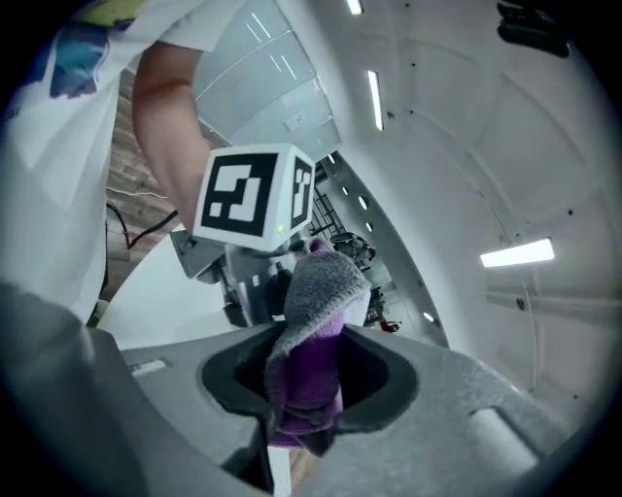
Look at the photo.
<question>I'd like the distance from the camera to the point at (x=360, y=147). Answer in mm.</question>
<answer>3540</answer>
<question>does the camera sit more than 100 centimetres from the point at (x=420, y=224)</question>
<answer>Yep.</answer>
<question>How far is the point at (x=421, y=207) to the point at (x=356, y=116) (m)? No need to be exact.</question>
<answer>2.85</answer>
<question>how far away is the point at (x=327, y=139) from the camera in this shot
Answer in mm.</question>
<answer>3489</answer>
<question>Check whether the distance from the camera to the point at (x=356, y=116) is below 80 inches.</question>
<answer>Nope.</answer>
